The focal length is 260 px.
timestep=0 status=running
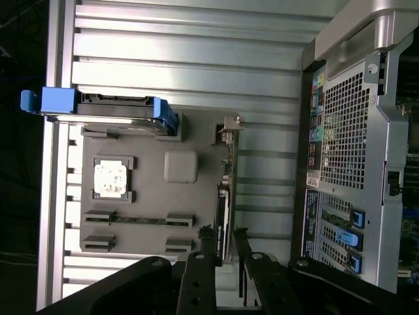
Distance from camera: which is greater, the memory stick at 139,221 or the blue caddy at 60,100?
memory stick

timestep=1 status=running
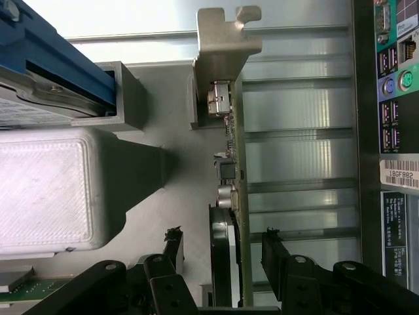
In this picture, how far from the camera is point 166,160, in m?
0.200

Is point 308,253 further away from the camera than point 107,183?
yep

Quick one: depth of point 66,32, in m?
0.201

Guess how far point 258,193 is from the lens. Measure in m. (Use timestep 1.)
0.205

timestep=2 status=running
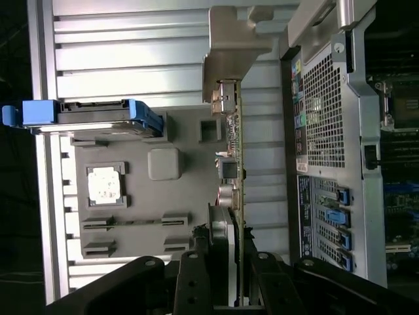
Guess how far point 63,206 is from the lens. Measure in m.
0.382

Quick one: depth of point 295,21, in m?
0.296

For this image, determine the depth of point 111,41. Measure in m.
0.376

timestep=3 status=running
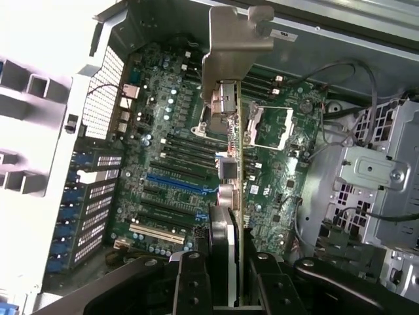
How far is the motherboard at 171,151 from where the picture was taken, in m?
0.401

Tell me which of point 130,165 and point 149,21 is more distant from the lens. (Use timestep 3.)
point 130,165

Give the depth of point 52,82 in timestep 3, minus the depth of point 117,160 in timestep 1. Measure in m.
0.315

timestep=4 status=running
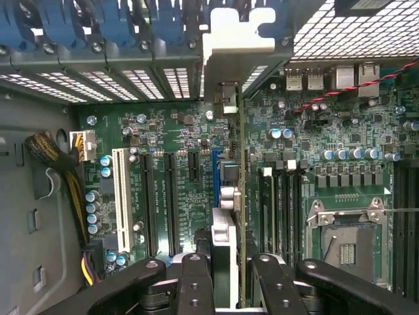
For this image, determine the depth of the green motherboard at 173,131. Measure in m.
0.222

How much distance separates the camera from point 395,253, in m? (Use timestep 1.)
0.188

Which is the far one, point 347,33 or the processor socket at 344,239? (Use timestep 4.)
processor socket at 344,239

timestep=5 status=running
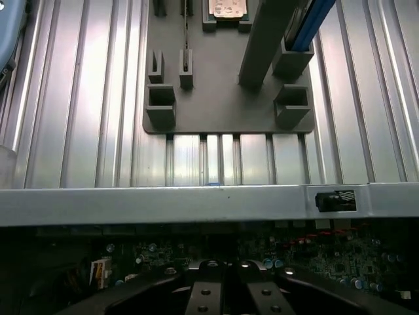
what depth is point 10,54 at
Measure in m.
0.298

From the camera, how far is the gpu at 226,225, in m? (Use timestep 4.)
0.131

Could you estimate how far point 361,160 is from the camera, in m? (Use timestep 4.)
0.230

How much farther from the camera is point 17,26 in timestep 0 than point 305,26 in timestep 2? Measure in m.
0.974

